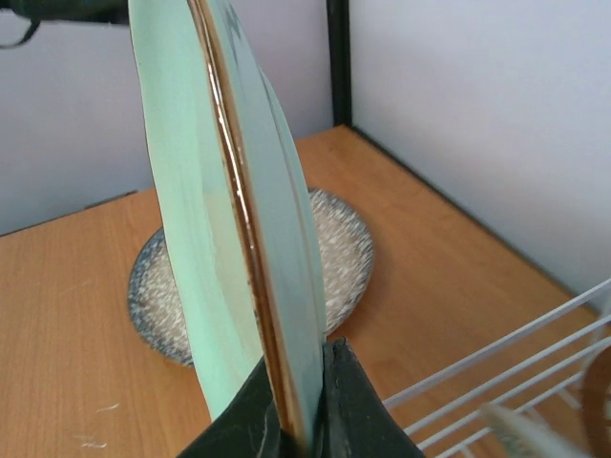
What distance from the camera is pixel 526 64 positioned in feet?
1.11

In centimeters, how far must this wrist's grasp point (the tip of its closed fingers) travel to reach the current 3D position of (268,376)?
2.8

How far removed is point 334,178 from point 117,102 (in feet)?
1.13

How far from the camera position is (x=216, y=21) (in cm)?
6.4

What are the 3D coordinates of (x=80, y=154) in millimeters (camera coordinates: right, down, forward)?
(-349, -114, 576)

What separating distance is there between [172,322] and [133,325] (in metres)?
0.05

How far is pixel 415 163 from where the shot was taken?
559 mm

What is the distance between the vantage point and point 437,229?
1.476 ft

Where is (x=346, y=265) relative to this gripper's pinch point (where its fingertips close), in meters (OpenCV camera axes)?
(0.043, 0.010, 0.315)

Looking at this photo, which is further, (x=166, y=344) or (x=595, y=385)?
(x=166, y=344)

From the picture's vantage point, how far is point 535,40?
0.32 metres

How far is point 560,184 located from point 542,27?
140mm

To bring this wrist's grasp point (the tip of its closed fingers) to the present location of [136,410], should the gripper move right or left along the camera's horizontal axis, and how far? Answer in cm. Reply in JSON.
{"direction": "left", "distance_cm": 14.7}

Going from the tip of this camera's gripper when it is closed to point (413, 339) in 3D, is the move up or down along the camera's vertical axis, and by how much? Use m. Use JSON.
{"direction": "down", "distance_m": 0.071}

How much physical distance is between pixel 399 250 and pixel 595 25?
0.849ft

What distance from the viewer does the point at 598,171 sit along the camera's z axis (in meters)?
0.31

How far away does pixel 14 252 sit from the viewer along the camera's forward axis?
50.1cm

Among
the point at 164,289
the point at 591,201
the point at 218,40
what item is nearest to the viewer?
the point at 218,40

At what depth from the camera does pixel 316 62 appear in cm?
64.9

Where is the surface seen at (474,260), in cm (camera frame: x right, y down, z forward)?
(18.7, 3.6, 40.9)

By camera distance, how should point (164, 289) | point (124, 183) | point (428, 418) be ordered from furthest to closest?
point (124, 183) > point (164, 289) > point (428, 418)

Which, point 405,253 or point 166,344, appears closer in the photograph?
point 166,344

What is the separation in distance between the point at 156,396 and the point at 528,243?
410 millimetres

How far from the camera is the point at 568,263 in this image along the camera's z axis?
0.37 m

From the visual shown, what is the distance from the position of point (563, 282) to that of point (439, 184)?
19.8 cm

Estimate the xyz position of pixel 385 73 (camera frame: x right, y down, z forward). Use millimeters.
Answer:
(119, -228, 554)

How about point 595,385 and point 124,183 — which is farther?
point 124,183
